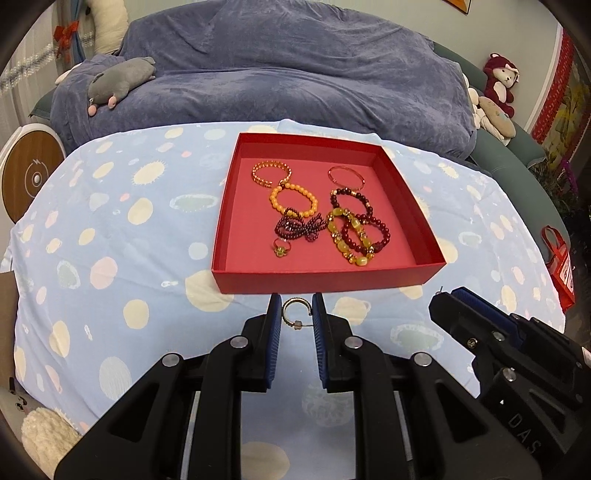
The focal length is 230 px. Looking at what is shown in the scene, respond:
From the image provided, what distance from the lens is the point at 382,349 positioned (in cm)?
19.8

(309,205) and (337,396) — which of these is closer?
(337,396)

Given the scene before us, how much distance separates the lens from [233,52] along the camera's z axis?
87.0 centimetres

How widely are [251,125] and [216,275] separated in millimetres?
373

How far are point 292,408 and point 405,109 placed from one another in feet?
3.71

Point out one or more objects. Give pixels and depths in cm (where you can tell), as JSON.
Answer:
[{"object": "small ring", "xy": [282, 249]}, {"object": "red tray", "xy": [329, 283], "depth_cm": 20.9}, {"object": "grey plush toy", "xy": [118, 81]}, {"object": "blue-grey blanket", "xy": [296, 74], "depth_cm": 86.2}, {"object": "dark beaded bow", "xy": [299, 229], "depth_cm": 27.0}]

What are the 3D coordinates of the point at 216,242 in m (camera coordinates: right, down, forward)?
(-0.071, 0.002, 0.195)

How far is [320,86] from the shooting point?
0.80 meters

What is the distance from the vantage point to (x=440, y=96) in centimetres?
92.3

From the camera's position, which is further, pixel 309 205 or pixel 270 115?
pixel 270 115

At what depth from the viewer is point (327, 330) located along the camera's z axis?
0.283 ft

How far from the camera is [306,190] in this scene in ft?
1.03

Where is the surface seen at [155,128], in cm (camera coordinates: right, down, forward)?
(-32.9, -26.2, 41.3)

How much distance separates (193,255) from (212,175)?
14.4cm

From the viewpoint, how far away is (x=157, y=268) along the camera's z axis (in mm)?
219

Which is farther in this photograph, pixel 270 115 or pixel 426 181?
pixel 270 115

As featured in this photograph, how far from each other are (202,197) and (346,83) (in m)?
1.00

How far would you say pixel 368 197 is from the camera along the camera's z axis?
1.086 ft
